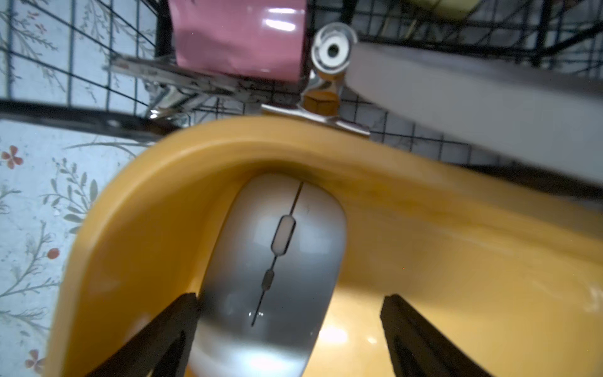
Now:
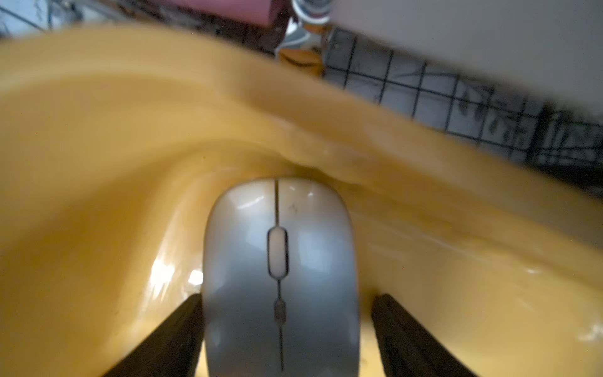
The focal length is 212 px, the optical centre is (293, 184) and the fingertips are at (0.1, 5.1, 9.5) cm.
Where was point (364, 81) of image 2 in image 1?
[370, 107]
